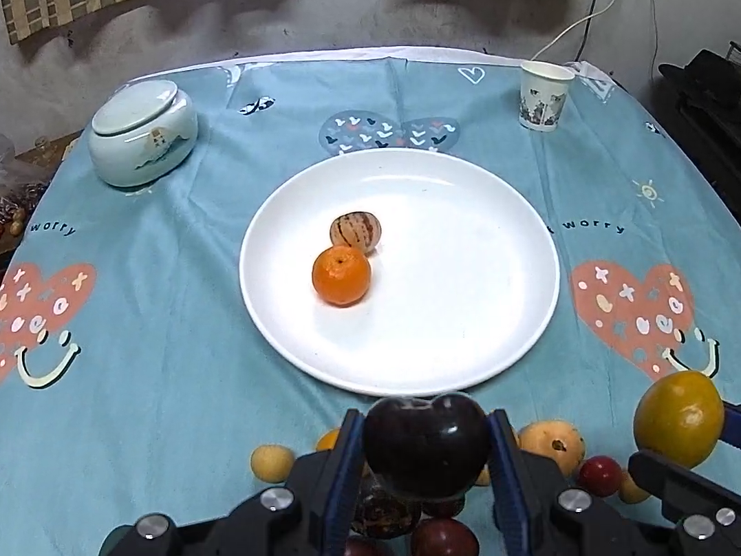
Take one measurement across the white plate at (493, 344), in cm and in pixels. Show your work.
Physical size ≈ 25.4 cm
Opposite edges: (238, 274), (560, 268)
Apparent size = √((560 − 238)² + (274 − 268)²) = 322 px
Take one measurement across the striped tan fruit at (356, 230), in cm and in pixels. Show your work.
Physical size ≈ 4.0 cm
Opposite edges: (332, 222), (380, 238)
Apparent size = √((380 − 332)² + (238 − 222)²) = 51 px
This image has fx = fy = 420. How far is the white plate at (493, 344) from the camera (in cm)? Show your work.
Distance from the camera = focal length × physical size ÷ apparent size = 420 × 25.4 ÷ 322 = 33.1 cm
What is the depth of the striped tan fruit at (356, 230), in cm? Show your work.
Distance from the camera = focal length × physical size ÷ apparent size = 420 × 4.0 ÷ 51 = 32.9 cm
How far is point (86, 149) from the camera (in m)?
0.398
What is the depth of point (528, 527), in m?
0.074
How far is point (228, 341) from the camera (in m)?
0.297
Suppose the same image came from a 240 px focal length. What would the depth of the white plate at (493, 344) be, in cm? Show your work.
Distance from the camera = focal length × physical size ÷ apparent size = 240 × 25.4 ÷ 322 = 18.9 cm
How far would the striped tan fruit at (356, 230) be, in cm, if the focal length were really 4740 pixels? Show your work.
Distance from the camera = focal length × physical size ÷ apparent size = 4740 × 4.0 ÷ 51 = 371.8 cm
